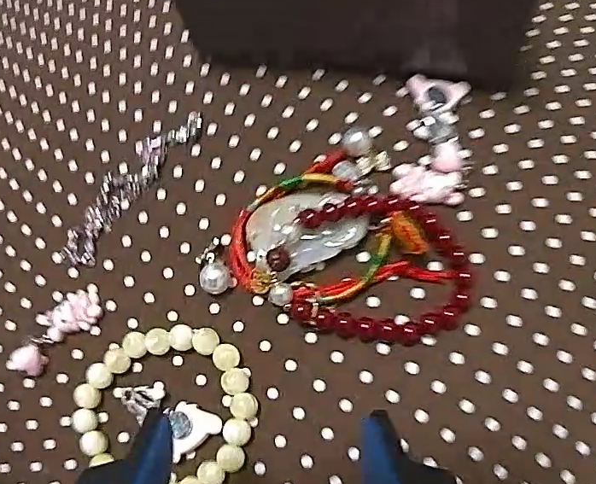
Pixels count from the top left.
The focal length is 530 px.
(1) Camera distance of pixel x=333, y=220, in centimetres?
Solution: Roughly 17.4 centimetres from the viewpoint.
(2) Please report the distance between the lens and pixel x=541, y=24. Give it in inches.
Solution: That's 8.5 inches.
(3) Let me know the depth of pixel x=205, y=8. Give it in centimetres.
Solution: Looks like 18.9 centimetres.
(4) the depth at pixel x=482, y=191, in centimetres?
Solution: Somewhere near 18.7 centimetres.
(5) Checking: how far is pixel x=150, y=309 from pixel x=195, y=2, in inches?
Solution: Around 4.6 inches.
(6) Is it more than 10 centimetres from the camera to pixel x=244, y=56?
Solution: yes
